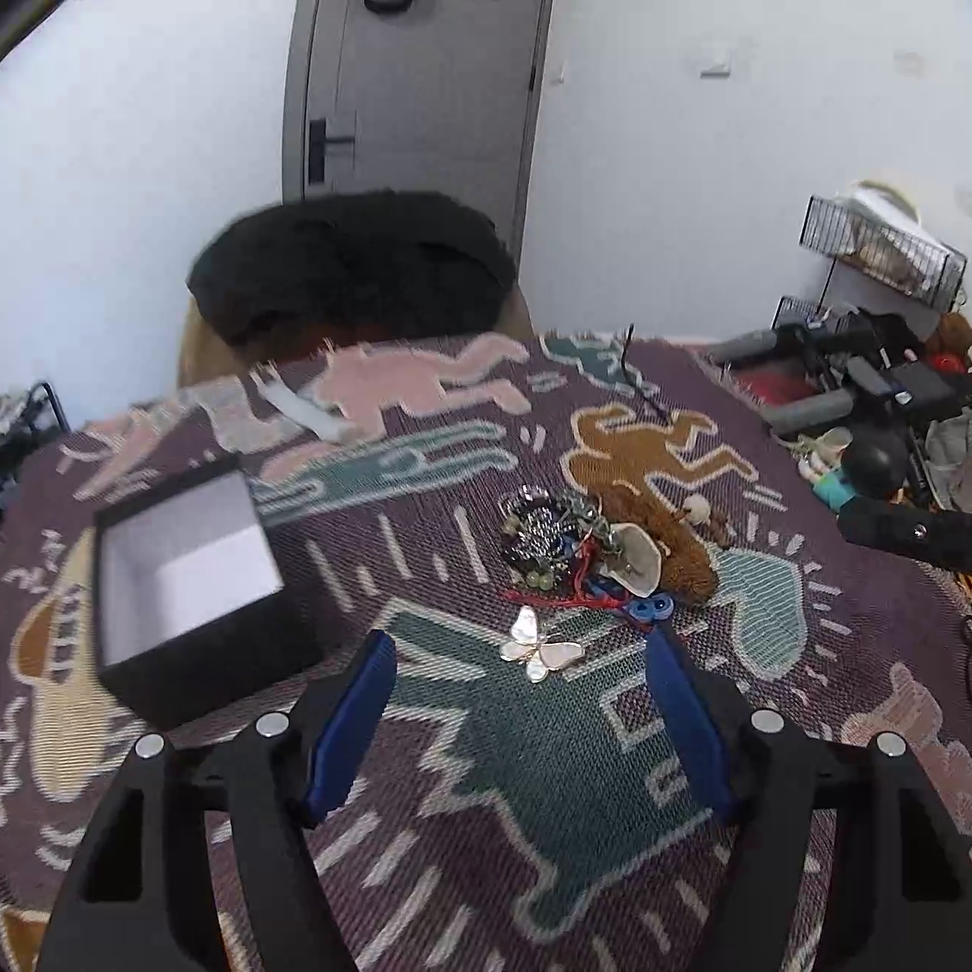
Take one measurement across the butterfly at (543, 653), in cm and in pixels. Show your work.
Real size ≈ 3.3 cm
Edges: (511, 629), (562, 668)
Size in pixels = sqrt((562 - 511)^2 + (668 - 629)^2) = 64 px
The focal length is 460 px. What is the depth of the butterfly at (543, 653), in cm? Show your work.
Distance from the camera = focal length * real size / size in pixels = 460 * 3.3 / 64 = 23.7 cm
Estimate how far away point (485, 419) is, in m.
0.38
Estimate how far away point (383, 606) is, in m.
0.24
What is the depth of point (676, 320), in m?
1.07
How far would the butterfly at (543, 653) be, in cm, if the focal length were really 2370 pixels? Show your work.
Distance from the camera = focal length * real size / size in pixels = 2370 * 3.3 / 64 = 122.2 cm
